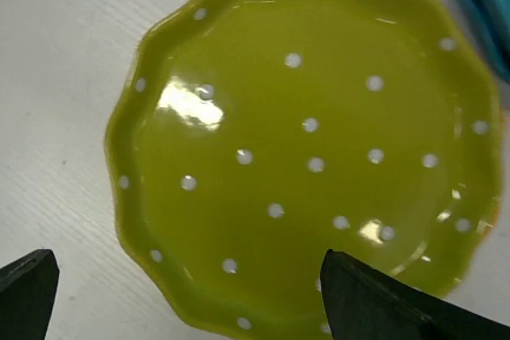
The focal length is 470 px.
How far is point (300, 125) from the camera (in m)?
0.244
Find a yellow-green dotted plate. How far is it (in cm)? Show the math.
Location: (309, 111)
Opposite edges: (112, 181), (500, 126)
Span in pixels = sqrt((500 - 112)**2 + (181 - 126)**2) = 392 px
Physical span ~ 19.7 cm
Distance from the camera = focal length * physical span / span in pixels = 470 * 19.7 / 392 = 23.6 cm
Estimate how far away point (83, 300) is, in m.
0.287
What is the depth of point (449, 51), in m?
0.227
